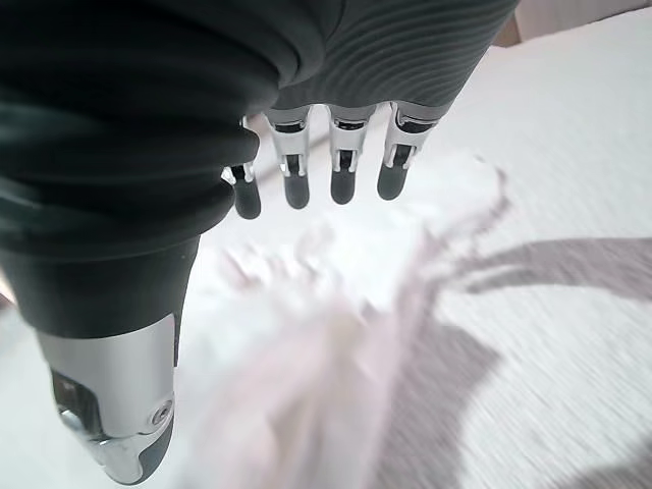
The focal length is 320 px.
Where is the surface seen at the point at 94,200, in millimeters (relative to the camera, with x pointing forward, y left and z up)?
(52, 35, 10)

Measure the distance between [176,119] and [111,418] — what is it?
0.202ft

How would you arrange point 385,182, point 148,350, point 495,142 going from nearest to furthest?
point 148,350
point 385,182
point 495,142

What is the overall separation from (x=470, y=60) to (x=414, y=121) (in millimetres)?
39

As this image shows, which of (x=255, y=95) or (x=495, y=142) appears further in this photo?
(x=495, y=142)

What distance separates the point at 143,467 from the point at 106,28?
0.300ft

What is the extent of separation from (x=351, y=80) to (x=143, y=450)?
107 millimetres

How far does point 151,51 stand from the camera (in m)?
0.044

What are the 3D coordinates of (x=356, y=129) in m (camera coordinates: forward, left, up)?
(0.142, -0.020, 0.057)

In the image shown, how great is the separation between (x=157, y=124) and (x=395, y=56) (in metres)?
0.059

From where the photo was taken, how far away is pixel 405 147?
0.148 m

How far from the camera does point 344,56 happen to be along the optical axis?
0.255 feet

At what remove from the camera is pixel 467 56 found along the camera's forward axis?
8.1cm

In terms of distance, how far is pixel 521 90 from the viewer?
1.197ft

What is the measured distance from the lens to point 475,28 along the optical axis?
71mm

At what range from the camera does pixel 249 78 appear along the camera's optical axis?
0.187 feet

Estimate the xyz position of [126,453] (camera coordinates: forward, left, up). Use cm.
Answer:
(7.4, 4.2, -4.5)

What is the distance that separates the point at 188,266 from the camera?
0.072 metres

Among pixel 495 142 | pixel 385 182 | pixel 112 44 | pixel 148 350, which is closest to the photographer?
pixel 112 44

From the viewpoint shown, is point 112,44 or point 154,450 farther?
point 154,450

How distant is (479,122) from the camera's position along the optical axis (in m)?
0.354

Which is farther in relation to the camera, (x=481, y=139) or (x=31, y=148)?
(x=481, y=139)
